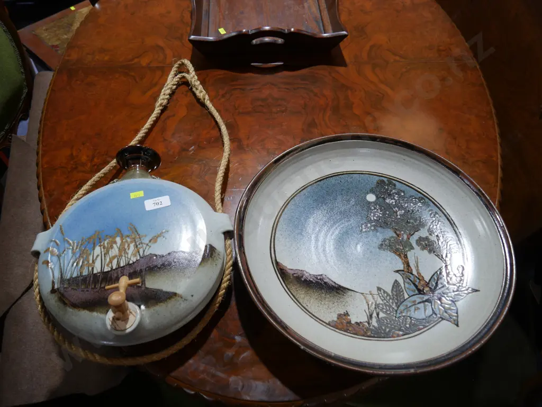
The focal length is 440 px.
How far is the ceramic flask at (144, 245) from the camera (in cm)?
67.9
